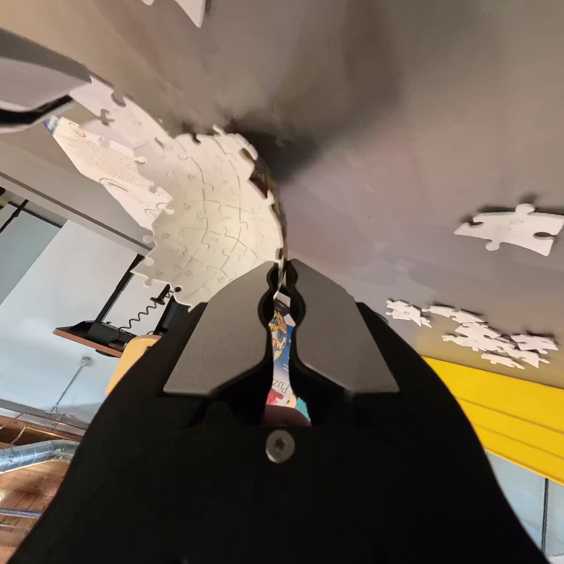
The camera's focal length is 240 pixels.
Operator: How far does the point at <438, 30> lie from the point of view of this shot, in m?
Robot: 0.066 m
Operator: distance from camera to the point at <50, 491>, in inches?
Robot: 112.3 in
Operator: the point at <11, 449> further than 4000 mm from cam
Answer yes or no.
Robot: no
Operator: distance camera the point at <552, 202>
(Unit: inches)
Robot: 3.8 in
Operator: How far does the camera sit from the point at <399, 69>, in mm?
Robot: 77 mm
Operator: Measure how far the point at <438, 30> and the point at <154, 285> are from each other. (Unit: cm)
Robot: 413.9 cm
